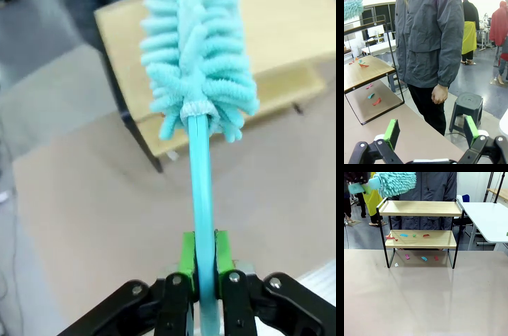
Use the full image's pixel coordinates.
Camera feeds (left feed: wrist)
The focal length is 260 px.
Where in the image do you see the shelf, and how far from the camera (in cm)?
(279, 35), 29.3 cm

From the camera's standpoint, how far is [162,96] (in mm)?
123

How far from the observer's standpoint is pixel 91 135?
65.3 cm

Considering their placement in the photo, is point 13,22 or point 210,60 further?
point 13,22

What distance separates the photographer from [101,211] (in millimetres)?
612

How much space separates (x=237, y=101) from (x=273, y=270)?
0.56 meters

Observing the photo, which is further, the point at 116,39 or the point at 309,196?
the point at 309,196

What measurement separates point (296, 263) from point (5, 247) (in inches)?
69.40

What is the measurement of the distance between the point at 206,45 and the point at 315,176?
1.961 ft

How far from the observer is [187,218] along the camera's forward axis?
0.59 metres

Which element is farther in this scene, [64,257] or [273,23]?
[64,257]

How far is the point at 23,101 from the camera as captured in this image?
5.550 ft

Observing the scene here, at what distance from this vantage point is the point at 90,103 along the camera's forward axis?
162.3 cm

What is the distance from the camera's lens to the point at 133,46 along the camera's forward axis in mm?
307

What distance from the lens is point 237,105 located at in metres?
0.12

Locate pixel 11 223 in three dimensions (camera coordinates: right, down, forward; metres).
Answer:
(-1.087, 0.371, 1.516)

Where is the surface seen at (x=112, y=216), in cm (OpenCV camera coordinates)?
(-13.6, 11.7, 60.7)

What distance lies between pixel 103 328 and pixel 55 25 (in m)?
2.33
